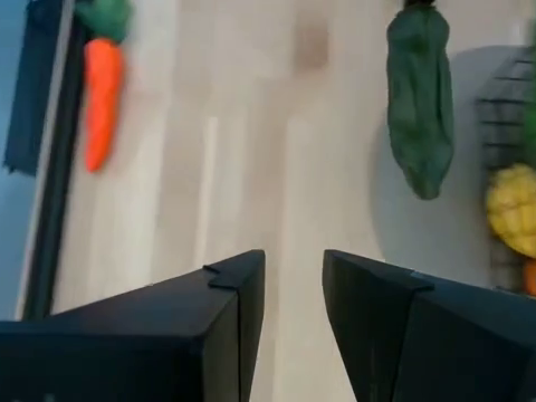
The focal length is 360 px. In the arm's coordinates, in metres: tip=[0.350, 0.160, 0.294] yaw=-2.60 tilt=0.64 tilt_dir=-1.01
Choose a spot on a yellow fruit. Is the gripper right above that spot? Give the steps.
Yellow fruit: at (529, 218)
Spot straight below the gripper: (279, 300)
Error right in the image ≈ 0.255 m
Error up in the image ≈ 0.077 m
Image right, in the arm's axes = (cos(yaw), sin(yaw)) = (cos(-2.60), sin(-2.60)) = (-0.857, -0.516)
Image up, in the arm's axes = (-sin(yaw), cos(yaw)) = (0.516, -0.857)
Move = error right × image right + error up × image up = 0.255 × (-0.857, -0.516) + 0.077 × (0.516, -0.857) = (-0.179, -0.198) m
Target = tip + move = (0.350, 0.160) + (-0.179, -0.198) = (0.171, -0.038) m
Distance to move = √((-0.179)² + (-0.198)²) = 0.267 m
Lined up (within 0.02 m)? 0.267 ≥ 0.02, so no
